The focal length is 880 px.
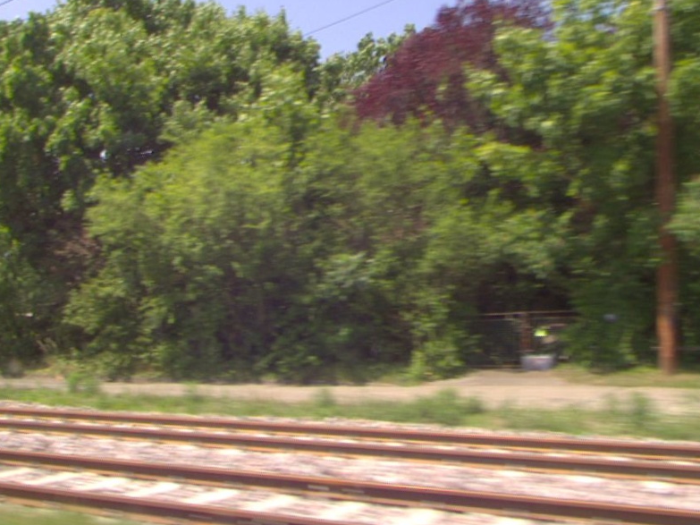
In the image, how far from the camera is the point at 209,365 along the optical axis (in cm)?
2153

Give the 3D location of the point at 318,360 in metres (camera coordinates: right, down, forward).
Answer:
(-0.72, 2.15, 19.72)

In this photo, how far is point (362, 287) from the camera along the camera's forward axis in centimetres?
1927

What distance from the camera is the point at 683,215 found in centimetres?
1679

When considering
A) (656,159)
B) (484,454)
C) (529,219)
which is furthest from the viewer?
(529,219)

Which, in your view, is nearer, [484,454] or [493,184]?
[484,454]

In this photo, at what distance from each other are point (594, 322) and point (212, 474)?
1244 cm

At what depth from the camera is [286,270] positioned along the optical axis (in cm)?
2008

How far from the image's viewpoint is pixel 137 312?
23.1m

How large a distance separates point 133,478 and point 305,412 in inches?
178

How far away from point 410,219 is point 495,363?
3818 millimetres

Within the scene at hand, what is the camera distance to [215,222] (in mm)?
18889

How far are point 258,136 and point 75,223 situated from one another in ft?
20.7

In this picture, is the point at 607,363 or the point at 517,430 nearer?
the point at 517,430

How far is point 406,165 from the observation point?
19769 millimetres

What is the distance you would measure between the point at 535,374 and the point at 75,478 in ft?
39.0

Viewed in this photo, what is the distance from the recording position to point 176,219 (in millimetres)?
20651

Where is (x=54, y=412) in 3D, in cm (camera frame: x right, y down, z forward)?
(-470, 229, 1354)

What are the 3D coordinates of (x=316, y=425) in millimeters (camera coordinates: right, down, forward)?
(-446, 2060, 11437)

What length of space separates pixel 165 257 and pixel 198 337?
84.6 inches

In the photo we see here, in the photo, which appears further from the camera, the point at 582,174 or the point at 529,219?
the point at 582,174

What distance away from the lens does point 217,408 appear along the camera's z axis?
526 inches

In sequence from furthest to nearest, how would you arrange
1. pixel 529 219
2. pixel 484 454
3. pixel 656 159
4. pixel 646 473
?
pixel 529 219 → pixel 656 159 → pixel 484 454 → pixel 646 473
